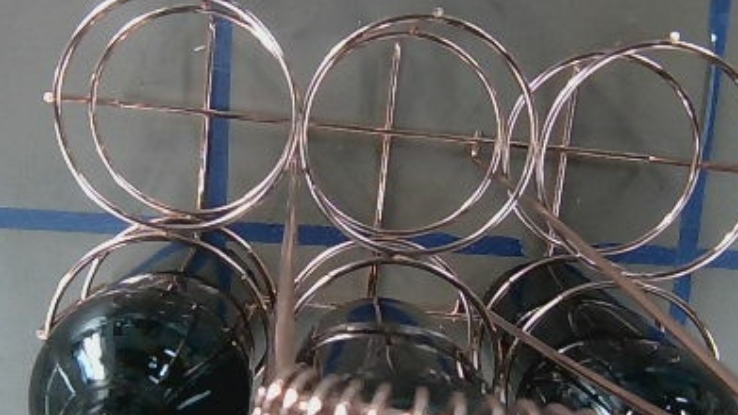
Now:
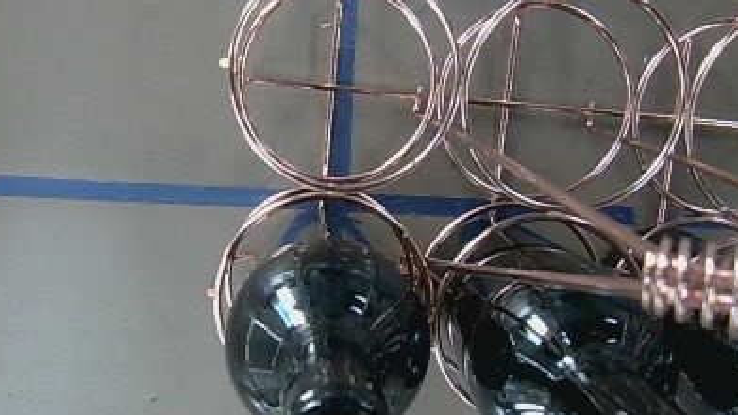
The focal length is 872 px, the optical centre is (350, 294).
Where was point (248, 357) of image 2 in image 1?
[47, 410]
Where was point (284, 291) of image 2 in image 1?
[93, 339]
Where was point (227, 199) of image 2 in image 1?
[98, 225]
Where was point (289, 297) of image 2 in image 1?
[96, 347]
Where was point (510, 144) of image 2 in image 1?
[393, 172]
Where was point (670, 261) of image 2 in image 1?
[281, 390]
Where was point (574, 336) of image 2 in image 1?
hidden
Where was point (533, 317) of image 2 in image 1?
hidden
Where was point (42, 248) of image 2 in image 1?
out of view
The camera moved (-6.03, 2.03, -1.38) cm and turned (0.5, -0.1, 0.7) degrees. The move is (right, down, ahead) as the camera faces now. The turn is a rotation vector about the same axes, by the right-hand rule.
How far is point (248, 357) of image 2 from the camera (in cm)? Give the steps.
In image 1: (47, 410)
Lens distortion: small
Without the rotation = (47, 410) rotated by (-0.5, 0.1, -0.7) degrees = (50, 421)
Disparity in x = 50 − 248 = -198 px
Pixels from centre = 50 − 350 = -300 px
Depth = (focal length × move right − pixels from centre × move ahead) / disparity = (872 × (-6.03) − (-300) × (-1.38)) / (-198) = (-5258.16 − 414) / (-198) = -5672.16 / (-198) = 28.6 cm
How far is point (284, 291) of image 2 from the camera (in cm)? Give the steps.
In image 1: (93, 339)
Lens distortion: small
Without the rotation = (93, 339) rotated by (-0.5, 0.1, -0.7) degrees = (95, 350)
Disparity in x = 95 − 284 = -189 px
Pixels from centre = 95 − 350 = -255 px
Depth = (focal length × move right − pixels from centre × move ahead) / disparity = (872 × (-6.03) − (-255) × (-1.38)) / (-189) = (-5258.16 − 351.9) / (-189) = -5610.06 / (-189) = 29.7 cm
